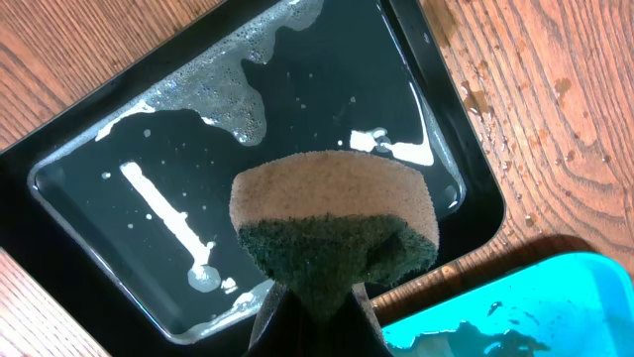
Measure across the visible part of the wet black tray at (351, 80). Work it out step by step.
Real size ≈ 26.8 cm
Opposite edges: (24, 267), (450, 82)
Apparent size = √((450 − 24)² + (267 − 82)²) = 464 px
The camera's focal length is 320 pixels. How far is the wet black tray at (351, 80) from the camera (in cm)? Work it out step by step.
Depth = focal length × real size ÷ apparent size = 320 × 26.8 ÷ 464 = 18.5 cm
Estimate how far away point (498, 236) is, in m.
0.235
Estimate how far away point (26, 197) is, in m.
0.209
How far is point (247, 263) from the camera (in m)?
0.234
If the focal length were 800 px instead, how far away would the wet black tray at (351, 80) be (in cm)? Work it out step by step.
Depth = focal length × real size ÷ apparent size = 800 × 26.8 ÷ 464 = 46.2 cm
